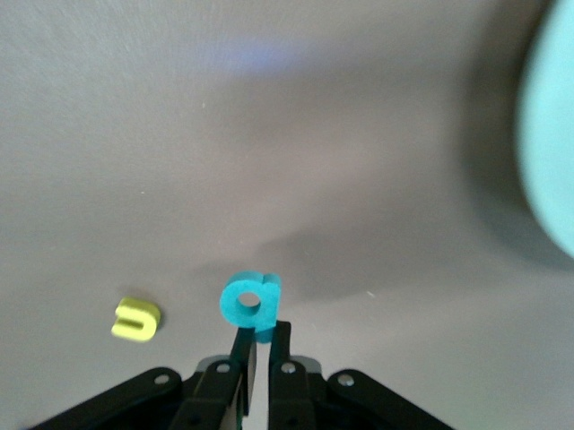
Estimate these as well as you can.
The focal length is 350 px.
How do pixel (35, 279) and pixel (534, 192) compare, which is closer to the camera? pixel (534, 192)
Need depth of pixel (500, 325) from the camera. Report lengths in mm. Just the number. 219
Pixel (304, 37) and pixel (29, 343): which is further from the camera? pixel (29, 343)
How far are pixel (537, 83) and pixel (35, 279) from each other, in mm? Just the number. 263
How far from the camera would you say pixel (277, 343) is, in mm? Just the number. 136
